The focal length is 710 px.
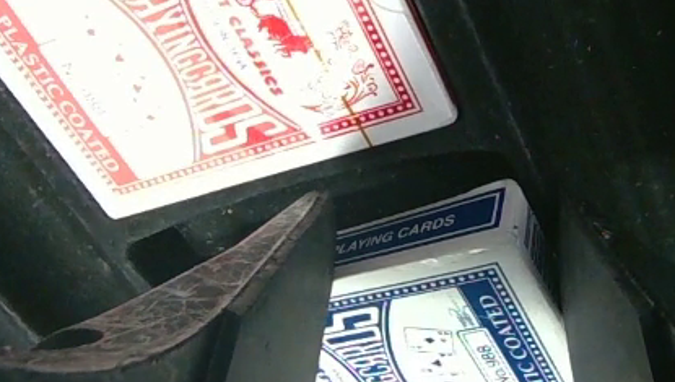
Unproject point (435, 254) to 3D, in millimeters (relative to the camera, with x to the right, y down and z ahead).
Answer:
(20, 12, 139)

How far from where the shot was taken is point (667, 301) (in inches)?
3.28

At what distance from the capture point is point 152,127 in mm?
160

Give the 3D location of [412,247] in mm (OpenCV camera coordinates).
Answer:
(16, 11, 143)

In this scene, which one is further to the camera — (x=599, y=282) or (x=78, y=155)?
(x=78, y=155)

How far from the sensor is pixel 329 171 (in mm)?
154

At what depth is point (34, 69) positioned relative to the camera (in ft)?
0.522

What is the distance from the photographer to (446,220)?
142 mm

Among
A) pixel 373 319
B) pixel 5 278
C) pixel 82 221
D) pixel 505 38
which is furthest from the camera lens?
pixel 5 278

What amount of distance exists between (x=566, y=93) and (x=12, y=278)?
16.1cm

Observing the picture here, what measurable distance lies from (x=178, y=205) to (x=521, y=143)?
0.268 feet

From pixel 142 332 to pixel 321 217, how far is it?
0.184ft

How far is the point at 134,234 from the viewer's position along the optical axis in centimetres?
18.5

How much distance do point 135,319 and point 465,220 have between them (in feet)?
0.234

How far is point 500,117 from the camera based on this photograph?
137 mm

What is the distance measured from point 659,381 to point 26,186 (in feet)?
0.531

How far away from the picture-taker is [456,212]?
0.466 feet

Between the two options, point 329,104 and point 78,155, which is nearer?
point 329,104

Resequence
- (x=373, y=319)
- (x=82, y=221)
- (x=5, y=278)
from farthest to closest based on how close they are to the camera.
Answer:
(x=5, y=278) → (x=82, y=221) → (x=373, y=319)

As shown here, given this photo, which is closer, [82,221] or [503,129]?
[503,129]

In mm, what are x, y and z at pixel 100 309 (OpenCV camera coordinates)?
(-64, 32, 213)

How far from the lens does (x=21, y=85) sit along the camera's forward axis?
6.43 inches

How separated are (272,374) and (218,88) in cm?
6.9
